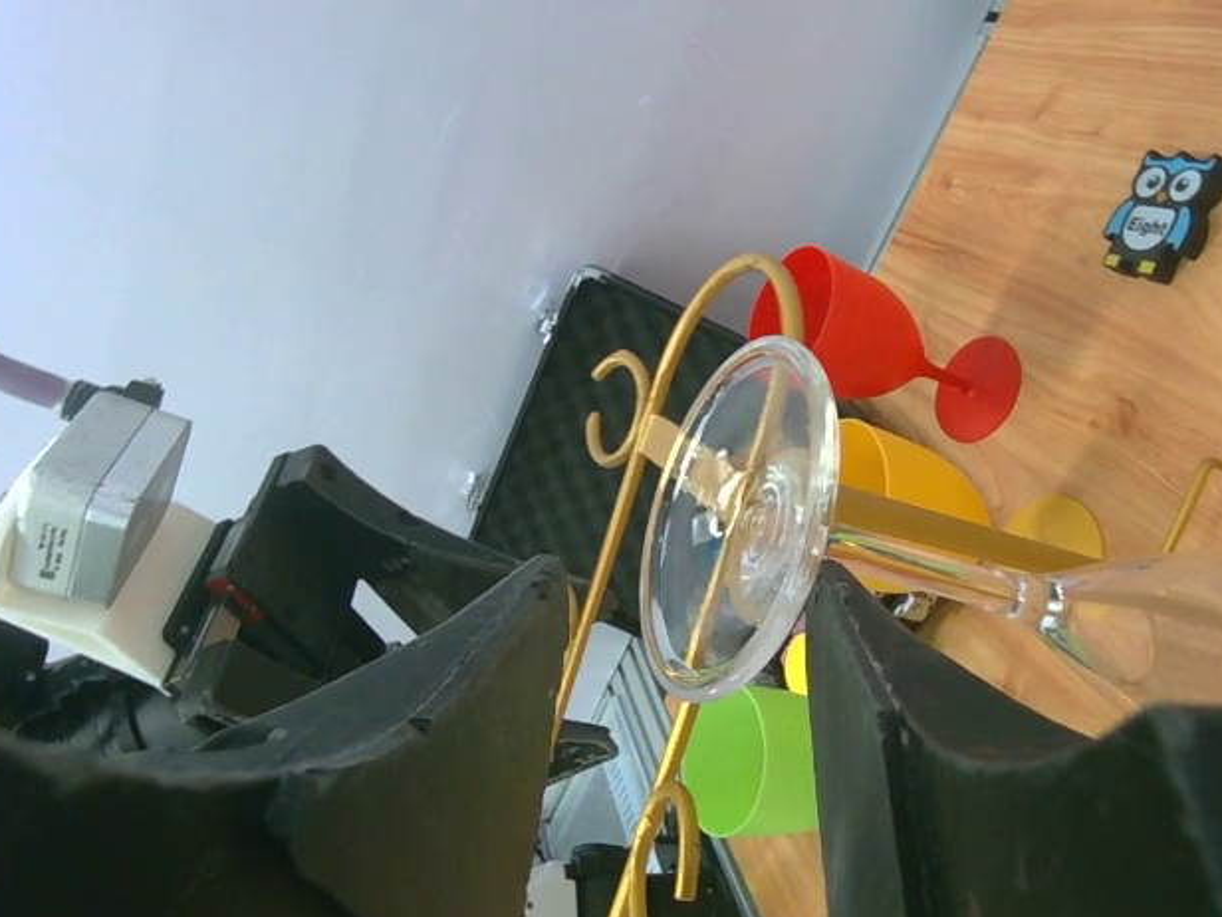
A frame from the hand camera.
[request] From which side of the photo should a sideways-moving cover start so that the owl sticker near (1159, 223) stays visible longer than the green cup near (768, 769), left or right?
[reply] left
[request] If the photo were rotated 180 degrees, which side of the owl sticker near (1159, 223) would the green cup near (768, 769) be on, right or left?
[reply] right
